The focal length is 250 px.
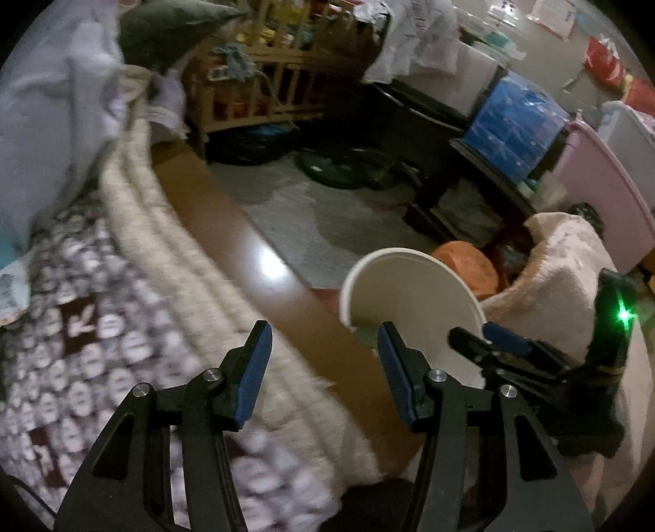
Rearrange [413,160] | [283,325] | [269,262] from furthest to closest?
[413,160]
[269,262]
[283,325]

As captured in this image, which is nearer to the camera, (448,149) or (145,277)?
(145,277)

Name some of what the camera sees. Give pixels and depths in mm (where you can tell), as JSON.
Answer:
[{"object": "patterned blanket", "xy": [82, 327]}, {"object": "bin", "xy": [405, 295], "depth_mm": 470}]

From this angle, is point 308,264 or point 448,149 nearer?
point 308,264

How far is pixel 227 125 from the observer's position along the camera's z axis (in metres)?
0.821

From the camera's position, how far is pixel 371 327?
536mm

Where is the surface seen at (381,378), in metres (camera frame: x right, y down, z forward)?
(0.045, 0.087, 0.182)

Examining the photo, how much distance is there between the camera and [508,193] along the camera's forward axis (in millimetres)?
662

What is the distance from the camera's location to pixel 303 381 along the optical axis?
143 millimetres

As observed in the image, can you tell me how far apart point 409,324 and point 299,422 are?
43.3cm

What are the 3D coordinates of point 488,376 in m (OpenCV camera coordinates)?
(0.104, 0.069, 0.124)

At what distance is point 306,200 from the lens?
99.4 centimetres

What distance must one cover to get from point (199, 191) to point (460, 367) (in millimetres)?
478

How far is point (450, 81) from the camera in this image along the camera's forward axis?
75.9 centimetres

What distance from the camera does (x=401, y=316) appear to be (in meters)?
0.516

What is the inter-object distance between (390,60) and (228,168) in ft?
2.588

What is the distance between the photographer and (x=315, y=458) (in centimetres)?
12.2

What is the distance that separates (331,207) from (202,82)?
0.710 meters
